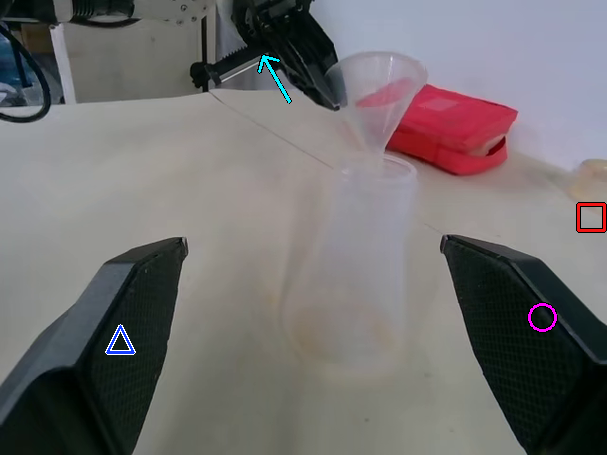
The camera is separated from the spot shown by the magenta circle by 63 millimeters.
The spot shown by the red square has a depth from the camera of 520 millimeters.
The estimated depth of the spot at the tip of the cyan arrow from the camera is 301 millimeters.
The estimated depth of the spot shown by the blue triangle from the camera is 64 millimeters.
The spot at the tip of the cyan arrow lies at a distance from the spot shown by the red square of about 512 millimeters.
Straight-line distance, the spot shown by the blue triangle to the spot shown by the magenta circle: 72 millimeters.
